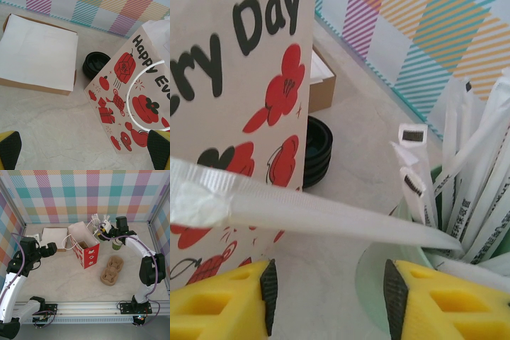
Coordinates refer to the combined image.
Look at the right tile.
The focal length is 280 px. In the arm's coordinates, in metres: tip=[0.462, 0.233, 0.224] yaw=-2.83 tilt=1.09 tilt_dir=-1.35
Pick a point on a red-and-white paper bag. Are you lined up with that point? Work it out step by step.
Red-and-white paper bag: at (188, 106)
Where the gripper would land, going straight down: (294, 336)
Gap right in the picture ≈ -0.052 m
Gap up in the picture ≈ 0.045 m
Picture right, in the arm's axes = (cos(yaw), sin(yaw)) = (cos(-2.83), sin(-2.83)) = (-0.952, -0.307)
Picture up, in the arm's axes = (-sin(yaw), cos(yaw)) = (0.307, -0.952)
Move = gap right × picture right + gap up × picture up = -0.052 × (-0.952, -0.307) + 0.045 × (0.307, -0.952) = (0.063, -0.027) m
Target = tip + move = (0.462, 0.233) + (0.063, -0.027) = (0.525, 0.206) m
Distance to move = √(0.063² + (-0.027)²) = 0.069 m
Lined up (within 0.02 m)? 0.069 ≥ 0.02, so no
